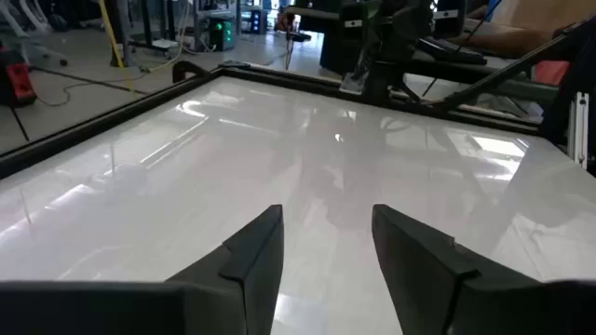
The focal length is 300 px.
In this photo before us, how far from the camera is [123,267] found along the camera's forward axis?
0.234 meters

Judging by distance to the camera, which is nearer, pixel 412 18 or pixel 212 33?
pixel 412 18

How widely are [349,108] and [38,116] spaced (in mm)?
2607

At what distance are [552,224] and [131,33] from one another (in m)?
4.942

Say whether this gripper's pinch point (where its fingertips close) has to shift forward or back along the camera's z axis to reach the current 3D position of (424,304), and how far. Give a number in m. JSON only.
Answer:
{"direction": "back", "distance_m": 0.039}

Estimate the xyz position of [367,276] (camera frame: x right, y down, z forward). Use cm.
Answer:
(5.8, 9.2, 25.9)

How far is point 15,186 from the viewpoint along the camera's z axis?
0.296 m

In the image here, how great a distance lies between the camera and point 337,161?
433 mm

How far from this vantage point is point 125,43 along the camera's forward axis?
3601 millimetres

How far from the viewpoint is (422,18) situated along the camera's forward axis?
0.443m

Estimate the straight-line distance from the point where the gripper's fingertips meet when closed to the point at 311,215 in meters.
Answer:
0.214

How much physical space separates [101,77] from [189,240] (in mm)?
3613

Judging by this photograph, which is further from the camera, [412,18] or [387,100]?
[387,100]

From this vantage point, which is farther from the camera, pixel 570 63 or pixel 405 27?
pixel 570 63

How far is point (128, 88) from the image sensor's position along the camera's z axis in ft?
9.643

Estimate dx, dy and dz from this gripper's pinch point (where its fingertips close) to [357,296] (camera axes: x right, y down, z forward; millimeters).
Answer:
(35, 82, 131)

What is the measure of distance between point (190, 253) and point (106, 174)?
0.522 ft

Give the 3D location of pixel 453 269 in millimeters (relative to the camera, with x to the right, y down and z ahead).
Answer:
(31, 20, 61)

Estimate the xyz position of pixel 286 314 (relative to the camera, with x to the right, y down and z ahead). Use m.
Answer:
(-0.010, 0.106, 0.219)

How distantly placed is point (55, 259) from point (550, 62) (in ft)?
2.911

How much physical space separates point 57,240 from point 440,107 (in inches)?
26.34

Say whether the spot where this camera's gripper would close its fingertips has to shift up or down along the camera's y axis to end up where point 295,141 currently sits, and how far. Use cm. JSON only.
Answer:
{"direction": "up", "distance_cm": 6.3}

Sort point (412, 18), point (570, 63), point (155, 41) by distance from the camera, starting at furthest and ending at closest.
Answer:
point (155, 41)
point (570, 63)
point (412, 18)

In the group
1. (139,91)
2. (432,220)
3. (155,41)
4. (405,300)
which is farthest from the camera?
(155,41)

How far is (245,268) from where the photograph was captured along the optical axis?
62mm

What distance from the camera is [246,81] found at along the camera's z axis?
0.709m

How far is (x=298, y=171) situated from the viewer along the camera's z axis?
394 millimetres
